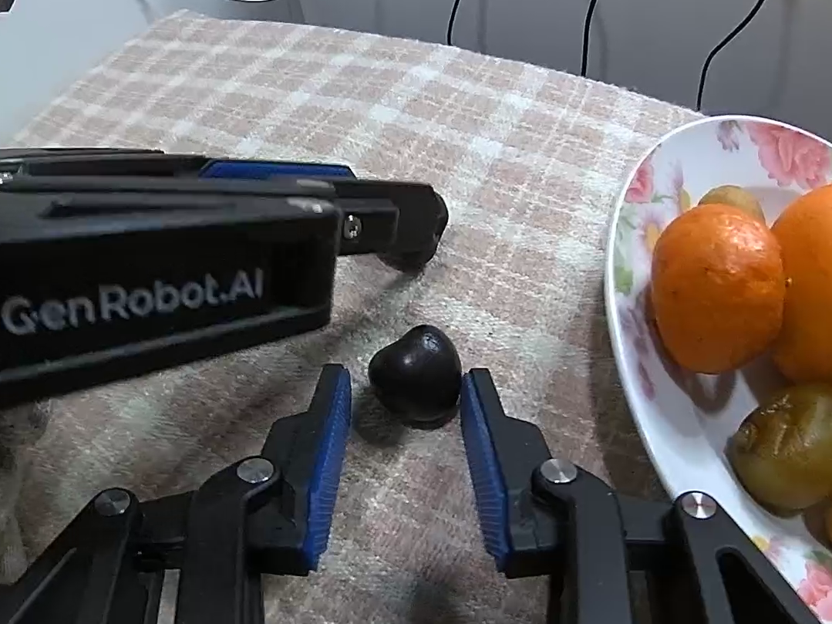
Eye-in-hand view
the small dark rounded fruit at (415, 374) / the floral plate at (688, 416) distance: 69 mm
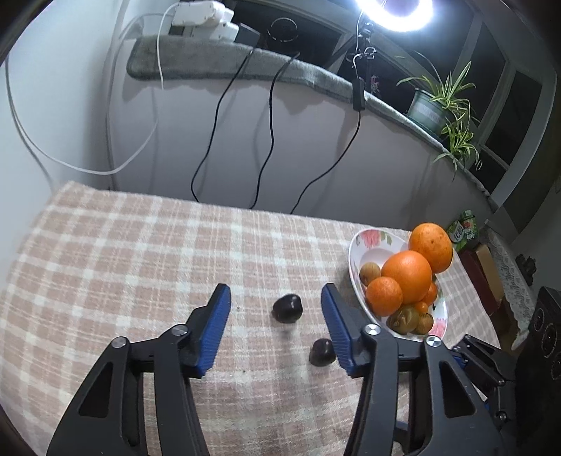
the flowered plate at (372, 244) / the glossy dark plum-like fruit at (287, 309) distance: 161 mm
